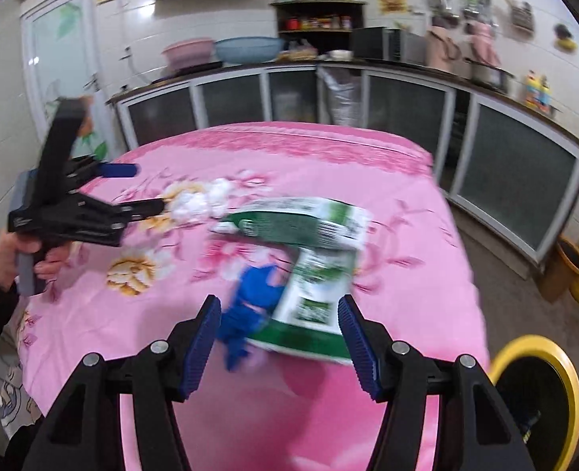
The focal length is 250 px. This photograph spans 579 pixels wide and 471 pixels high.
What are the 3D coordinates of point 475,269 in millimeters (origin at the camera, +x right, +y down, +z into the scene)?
(860, 156, 880)

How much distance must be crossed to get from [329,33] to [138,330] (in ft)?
8.15

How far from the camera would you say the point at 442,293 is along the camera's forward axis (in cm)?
21.4

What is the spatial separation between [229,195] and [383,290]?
258 millimetres

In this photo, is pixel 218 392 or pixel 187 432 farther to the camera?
pixel 218 392

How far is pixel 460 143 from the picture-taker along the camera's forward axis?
929 mm

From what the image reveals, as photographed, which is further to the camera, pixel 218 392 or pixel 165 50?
pixel 165 50

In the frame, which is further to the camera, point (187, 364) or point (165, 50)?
point (165, 50)

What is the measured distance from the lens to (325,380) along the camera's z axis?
16.0 cm

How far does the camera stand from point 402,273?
0.784ft

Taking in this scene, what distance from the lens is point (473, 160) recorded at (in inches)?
34.62

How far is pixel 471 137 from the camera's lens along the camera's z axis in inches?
32.68

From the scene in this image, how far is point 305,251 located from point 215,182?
23.9 cm

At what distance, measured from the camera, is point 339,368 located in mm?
167

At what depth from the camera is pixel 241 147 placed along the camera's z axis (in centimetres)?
52.6

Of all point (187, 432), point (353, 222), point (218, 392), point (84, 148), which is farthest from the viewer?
point (84, 148)

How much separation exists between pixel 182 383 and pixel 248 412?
11.3cm

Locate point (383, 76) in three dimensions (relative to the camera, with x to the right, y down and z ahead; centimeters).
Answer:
(54.6, -90.6, 111.1)

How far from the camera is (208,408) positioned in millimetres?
141

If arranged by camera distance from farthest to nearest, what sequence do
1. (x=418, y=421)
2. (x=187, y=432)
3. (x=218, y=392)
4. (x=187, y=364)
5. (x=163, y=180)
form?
(x=163, y=180) > (x=218, y=392) > (x=187, y=432) > (x=187, y=364) > (x=418, y=421)

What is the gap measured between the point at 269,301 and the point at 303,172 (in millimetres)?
286

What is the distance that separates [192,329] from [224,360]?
0.357ft

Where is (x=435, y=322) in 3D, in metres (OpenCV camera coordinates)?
(0.138, 0.081, 0.190)
